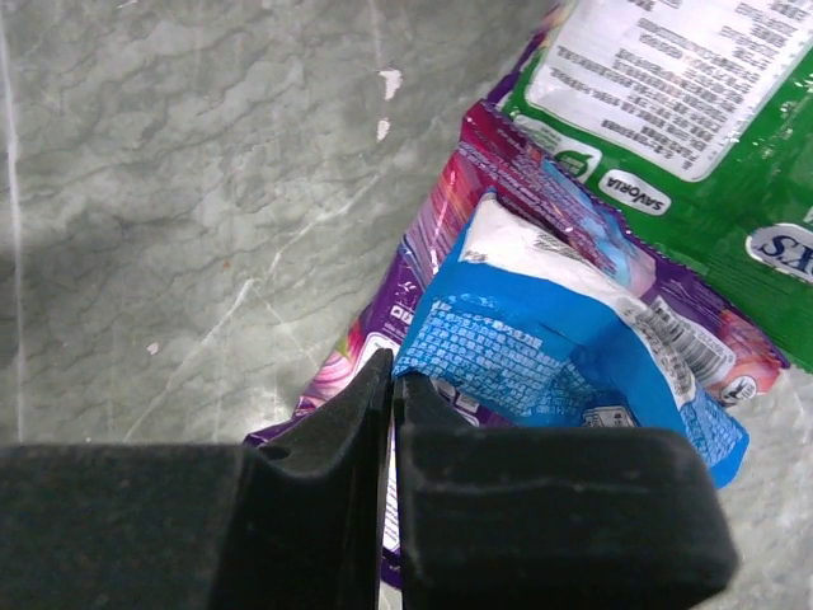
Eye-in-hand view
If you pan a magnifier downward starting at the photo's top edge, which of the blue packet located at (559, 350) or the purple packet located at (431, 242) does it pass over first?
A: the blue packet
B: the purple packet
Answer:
B
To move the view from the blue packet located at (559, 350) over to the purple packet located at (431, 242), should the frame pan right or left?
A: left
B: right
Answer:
A
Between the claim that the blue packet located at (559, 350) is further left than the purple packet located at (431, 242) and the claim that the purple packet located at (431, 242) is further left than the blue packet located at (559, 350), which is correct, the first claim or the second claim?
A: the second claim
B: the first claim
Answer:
A
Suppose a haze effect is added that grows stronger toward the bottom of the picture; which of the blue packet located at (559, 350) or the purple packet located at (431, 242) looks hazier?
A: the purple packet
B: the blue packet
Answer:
B
